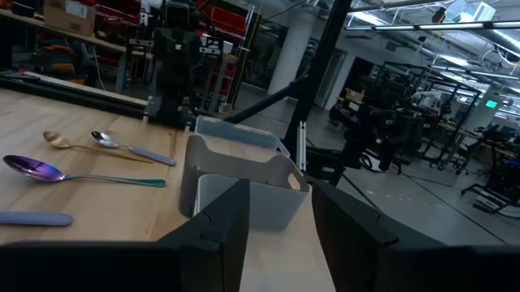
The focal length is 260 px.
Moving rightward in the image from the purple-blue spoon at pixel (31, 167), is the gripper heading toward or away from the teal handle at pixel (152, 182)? toward
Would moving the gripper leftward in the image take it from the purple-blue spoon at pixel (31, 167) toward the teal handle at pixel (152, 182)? no
